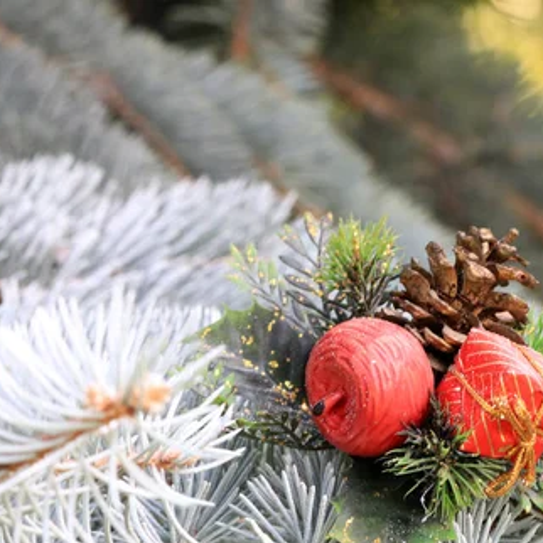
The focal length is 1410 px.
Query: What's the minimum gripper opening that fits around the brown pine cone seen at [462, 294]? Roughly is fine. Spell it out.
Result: One inch
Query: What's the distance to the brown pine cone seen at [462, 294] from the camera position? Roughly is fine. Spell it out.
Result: Eleven inches
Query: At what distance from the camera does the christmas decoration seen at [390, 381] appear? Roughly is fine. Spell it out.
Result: Ten inches
